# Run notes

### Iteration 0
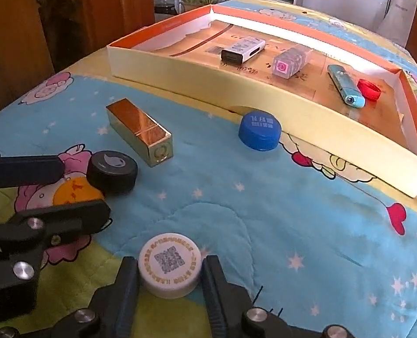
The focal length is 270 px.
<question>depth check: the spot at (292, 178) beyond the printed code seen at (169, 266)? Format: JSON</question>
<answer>{"result": true}</answer>
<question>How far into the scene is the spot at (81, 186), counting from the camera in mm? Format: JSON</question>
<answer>{"result_mm": 139}</answer>
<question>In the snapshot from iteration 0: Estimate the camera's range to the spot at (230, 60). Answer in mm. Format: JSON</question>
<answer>{"result_mm": 275}</answer>
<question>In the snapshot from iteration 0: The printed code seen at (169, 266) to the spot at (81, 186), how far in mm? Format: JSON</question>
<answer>{"result_mm": 69}</answer>

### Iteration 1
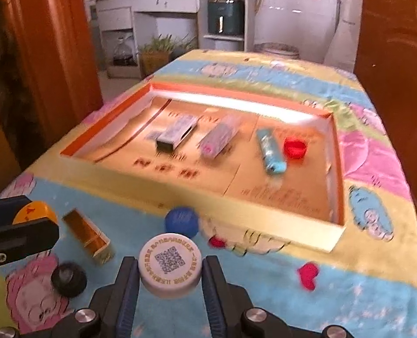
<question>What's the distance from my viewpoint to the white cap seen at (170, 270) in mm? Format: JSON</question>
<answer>{"result_mm": 111}</answer>
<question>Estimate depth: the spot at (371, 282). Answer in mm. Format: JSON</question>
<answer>{"result_mm": 192}</answer>

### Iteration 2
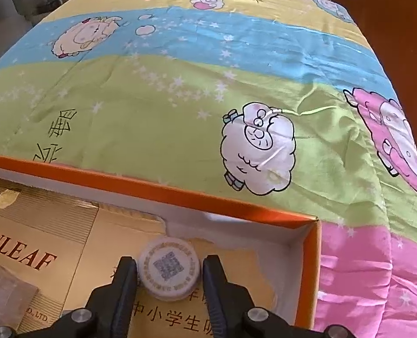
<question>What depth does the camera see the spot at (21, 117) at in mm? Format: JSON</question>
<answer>{"result_mm": 192}</answer>
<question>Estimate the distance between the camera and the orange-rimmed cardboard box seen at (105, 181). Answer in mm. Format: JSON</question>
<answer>{"result_mm": 122}</answer>

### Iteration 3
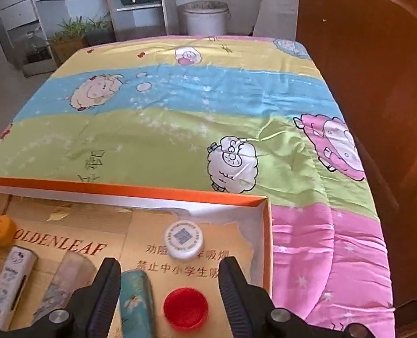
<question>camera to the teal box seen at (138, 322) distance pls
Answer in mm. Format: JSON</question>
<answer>{"result_mm": 152}</answer>
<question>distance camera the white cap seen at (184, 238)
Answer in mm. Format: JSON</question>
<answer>{"result_mm": 196}</answer>
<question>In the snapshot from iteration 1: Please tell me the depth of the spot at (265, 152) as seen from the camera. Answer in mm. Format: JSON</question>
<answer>{"result_mm": 312}</answer>
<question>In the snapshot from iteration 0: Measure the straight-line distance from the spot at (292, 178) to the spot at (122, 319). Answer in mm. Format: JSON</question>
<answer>{"result_mm": 133}</answer>
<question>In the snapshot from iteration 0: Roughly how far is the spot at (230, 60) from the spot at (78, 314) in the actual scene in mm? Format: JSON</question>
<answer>{"result_mm": 272}</answer>
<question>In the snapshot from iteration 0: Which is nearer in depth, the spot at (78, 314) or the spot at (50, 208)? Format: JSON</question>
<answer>{"result": "spot at (78, 314)"}</answer>
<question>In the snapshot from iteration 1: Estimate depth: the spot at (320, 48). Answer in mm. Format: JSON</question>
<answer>{"result_mm": 1899}</answer>
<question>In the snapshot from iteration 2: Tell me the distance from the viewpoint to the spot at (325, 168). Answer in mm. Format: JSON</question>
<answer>{"result_mm": 163}</answer>
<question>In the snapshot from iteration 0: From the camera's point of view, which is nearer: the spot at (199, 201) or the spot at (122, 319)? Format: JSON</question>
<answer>{"result": "spot at (122, 319)"}</answer>
